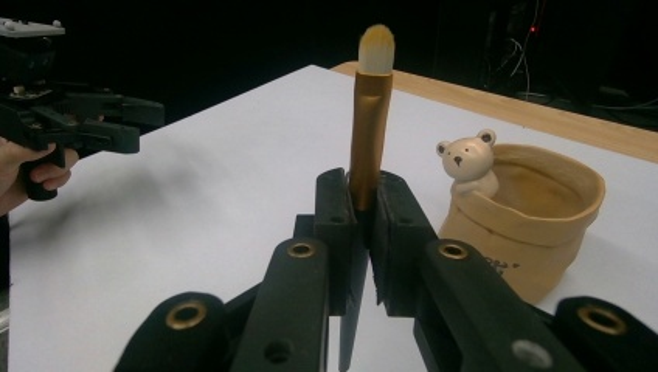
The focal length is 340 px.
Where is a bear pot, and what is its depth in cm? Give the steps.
Location: (534, 225)
Endpoints: (453, 179), (580, 245)
Span in pixels = sqrt((580 - 453)^2 + (245 - 179)^2) = 143 px
Actual span: about 7.7 cm
Distance from the camera = focal length * actual span / span in pixels = 340 * 7.7 / 143 = 18.3 cm
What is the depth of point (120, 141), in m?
0.280
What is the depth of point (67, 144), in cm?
31.2
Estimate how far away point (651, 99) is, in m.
1.481
